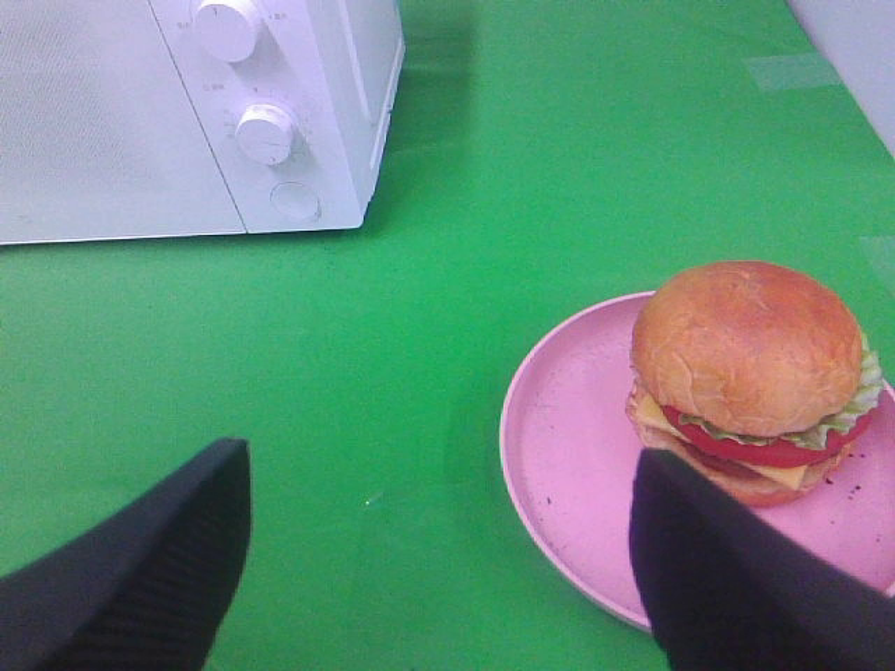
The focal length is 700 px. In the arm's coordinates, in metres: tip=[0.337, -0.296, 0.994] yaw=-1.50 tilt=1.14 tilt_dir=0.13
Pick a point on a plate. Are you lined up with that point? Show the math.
Plate: pixel (569, 446)
Spot straight below the gripper: below the picture
Offset right in the picture ≈ 0.041 m
Offset up in the picture ≈ 0.165 m
Picture right, in the arm's axes = (cos(yaw), sin(yaw)) = (cos(-1.50), sin(-1.50)) = (0.071, -0.997)
Picture up, in the arm's axes = (-sin(yaw), cos(yaw)) = (0.997, 0.071)
Move = offset right × picture right + offset up × picture up = 0.041 × (0.071, -0.997) + 0.165 × (0.997, 0.071) = (0.167, -0.029) m
Target = tip + move = (0.337, -0.296) + (0.167, -0.029) = (0.504, -0.325) m
Distance to move = √(0.167² + (-0.029)²) = 0.169 m
Lined up (within 0.02 m)? 0.169 ≥ 0.02, so no
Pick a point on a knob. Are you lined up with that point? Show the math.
Knob: pixel (225, 24)
Spot straight below the gripper: below the picture
Offset right in the picture ≈ -0.131 m
Offset up in the picture ≈ 0.342 m
Picture right, in the arm's axes = (cos(yaw), sin(yaw)) = (cos(-1.50), sin(-1.50)) = (0.071, -0.997)
Picture up, in the arm's axes = (-sin(yaw), cos(yaw)) = (0.997, 0.071)
Move = offset right × picture right + offset up × picture up = -0.131 × (0.071, -0.997) + 0.342 × (0.997, 0.071) = (0.332, 0.155) m
Target = tip + move = (0.337, -0.296) + (0.332, 0.155) = (0.669, -0.141) m
Distance to move = √(0.332² + 0.155²) = 0.366 m
Lined up (within 0.02 m)? 0.366 ≥ 0.02, so no
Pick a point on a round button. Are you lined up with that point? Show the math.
Round button: pixel (294, 199)
Spot straight below the gripper: below the picture
Offset right in the picture ≈ -0.132 m
Offset up in the picture ≈ 0.360 m
Picture right, in the arm's axes = (cos(yaw), sin(yaw)) = (cos(-1.50), sin(-1.50)) = (0.071, -0.997)
Picture up, in the arm's axes = (-sin(yaw), cos(yaw)) = (0.997, 0.071)
Move = offset right × picture right + offset up × picture up = -0.132 × (0.071, -0.997) + 0.360 × (0.997, 0.071) = (0.350, 0.157) m
Target = tip + move = (0.337, -0.296) + (0.350, 0.157) = (0.687, -0.139) m
Distance to move = √(0.350² + 0.157²) = 0.384 m
Lined up (within 0.02 m)? 0.384 ≥ 0.02, so no
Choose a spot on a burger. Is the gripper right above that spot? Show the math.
Burger: pixel (760, 383)
Spot straight below the gripper: below the picture
Offset right in the picture ≈ 0.112 m
Offset up in the picture ≈ 0.127 m
Picture right, in the arm's axes = (cos(yaw), sin(yaw)) = (cos(-1.50), sin(-1.50)) = (0.071, -0.997)
Picture up, in the arm's axes = (-sin(yaw), cos(yaw)) = (0.997, 0.071)
Move = offset right × picture right + offset up × picture up = 0.112 × (0.071, -0.997) + 0.127 × (0.997, 0.071) = (0.135, -0.103) m
Target = tip + move = (0.337, -0.296) + (0.135, -0.103) = (0.472, -0.399) m
Distance to move = √(0.135² + (-0.103)²) = 0.170 m
Lined up (within 0.02 m)? 0.170 ≥ 0.02, so no
